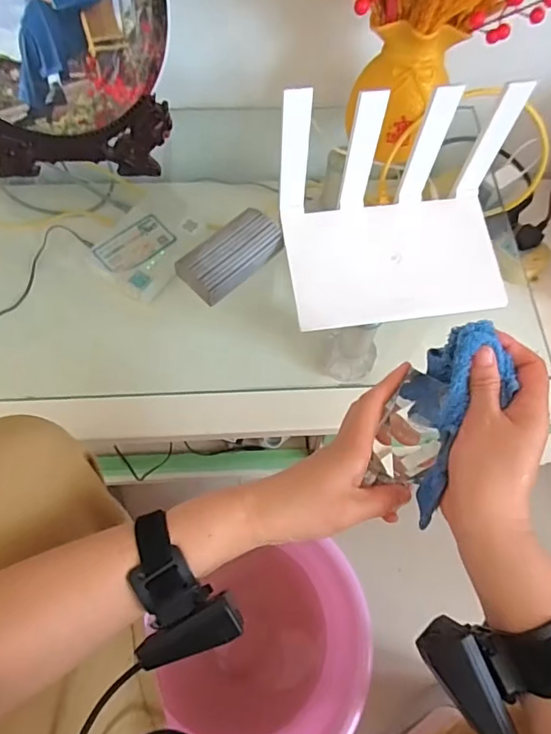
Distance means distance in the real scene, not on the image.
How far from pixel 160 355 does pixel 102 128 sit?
0.278m

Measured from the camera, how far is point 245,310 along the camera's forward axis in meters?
0.673

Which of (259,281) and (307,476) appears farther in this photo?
(259,281)

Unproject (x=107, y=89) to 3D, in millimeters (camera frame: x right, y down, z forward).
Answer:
(-175, -290, 525)

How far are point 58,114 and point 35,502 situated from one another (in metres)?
0.415

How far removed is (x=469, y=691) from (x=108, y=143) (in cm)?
60.0

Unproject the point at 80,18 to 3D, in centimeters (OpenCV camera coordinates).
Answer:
(-18.7, -33.5, 48.2)

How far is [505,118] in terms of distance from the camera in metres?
0.472

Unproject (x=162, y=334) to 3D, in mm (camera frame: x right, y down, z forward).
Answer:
(-151, -44, 668)

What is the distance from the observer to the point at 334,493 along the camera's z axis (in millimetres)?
340

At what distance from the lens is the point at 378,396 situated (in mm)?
373

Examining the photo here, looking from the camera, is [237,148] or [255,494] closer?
[255,494]

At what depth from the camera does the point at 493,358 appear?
13.86 inches

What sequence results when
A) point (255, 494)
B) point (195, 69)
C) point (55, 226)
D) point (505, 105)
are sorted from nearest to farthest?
point (255, 494), point (505, 105), point (195, 69), point (55, 226)

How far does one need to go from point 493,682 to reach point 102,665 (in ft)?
0.907

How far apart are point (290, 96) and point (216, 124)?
0.279 metres

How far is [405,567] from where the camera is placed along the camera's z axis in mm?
843

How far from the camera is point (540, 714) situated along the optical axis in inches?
11.70

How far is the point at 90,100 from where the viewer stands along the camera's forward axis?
53.4cm

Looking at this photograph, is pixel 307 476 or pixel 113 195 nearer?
pixel 307 476

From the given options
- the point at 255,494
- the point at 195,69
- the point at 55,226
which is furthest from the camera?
the point at 55,226

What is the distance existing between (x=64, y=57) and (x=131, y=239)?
215 millimetres

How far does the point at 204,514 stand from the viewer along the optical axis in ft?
1.091
